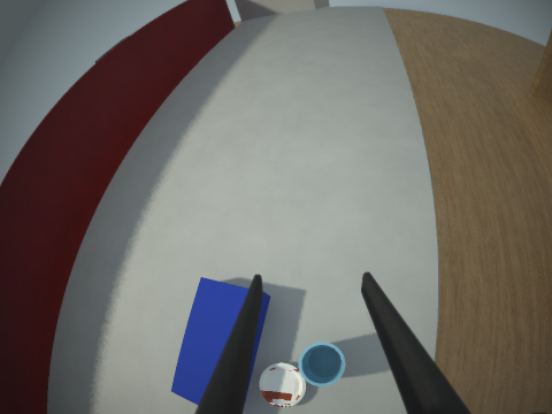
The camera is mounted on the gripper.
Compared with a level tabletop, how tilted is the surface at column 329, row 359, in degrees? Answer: 0 deg.
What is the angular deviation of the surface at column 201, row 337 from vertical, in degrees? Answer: 90 deg.
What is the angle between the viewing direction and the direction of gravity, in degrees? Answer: 35 deg.
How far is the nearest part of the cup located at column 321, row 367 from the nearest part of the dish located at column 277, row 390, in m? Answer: 0.007m.
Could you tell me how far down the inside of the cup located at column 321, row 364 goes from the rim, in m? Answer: 0.035m.
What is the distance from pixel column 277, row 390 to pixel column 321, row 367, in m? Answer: 0.057m.
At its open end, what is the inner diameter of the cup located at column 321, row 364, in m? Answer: 0.039m.
